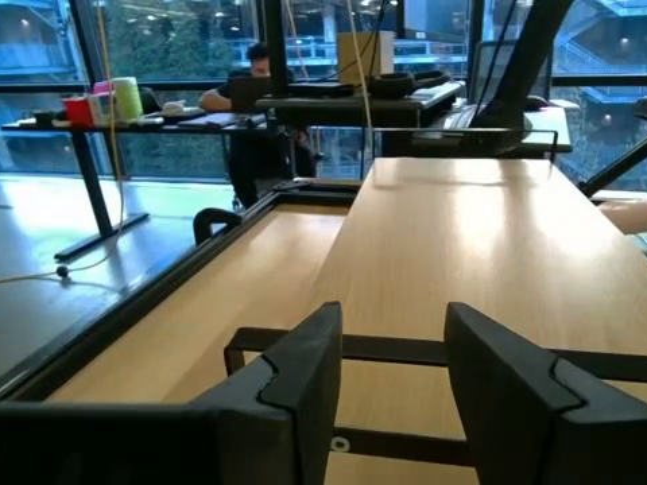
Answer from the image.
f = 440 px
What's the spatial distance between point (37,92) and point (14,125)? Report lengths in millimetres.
1502 mm.
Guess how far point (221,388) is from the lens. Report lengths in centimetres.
6.5 cm.
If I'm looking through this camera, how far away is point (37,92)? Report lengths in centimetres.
371.7 cm.
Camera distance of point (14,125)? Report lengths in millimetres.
2493 mm.
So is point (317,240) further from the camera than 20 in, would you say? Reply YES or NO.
YES.
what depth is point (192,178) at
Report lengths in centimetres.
361.8 cm.
